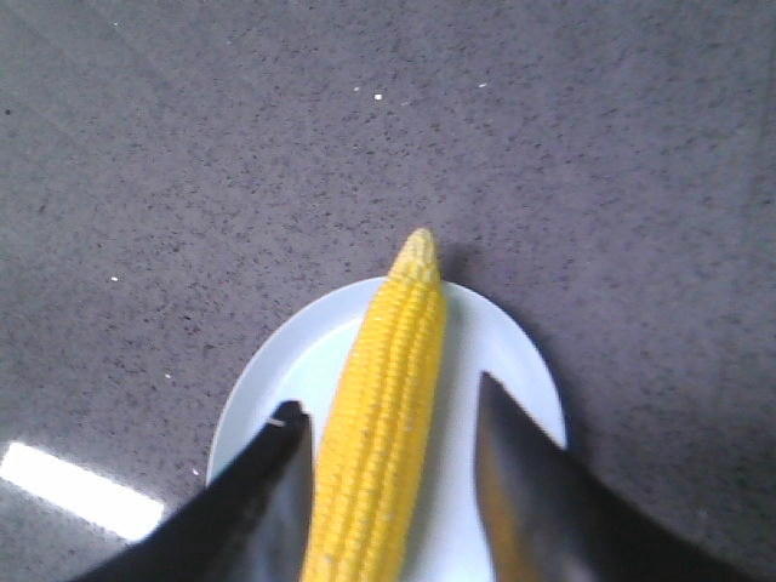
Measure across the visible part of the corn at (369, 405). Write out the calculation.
Real size ≈ 4.4 cm
Opposite edges: (334, 399), (431, 417)
Apparent size = √((431 − 334)² + (417 − 399)²) = 99 px
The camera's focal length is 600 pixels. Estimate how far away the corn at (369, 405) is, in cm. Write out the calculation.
Distance = focal length × real size / apparent size = 600 × 4.4 / 99 = 26.7 cm
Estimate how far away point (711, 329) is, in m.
0.265
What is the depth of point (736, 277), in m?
0.271
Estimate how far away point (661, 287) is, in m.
0.282
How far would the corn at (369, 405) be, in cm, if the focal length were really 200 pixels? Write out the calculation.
Distance = focal length × real size / apparent size = 200 × 4.4 / 99 = 8.9 cm
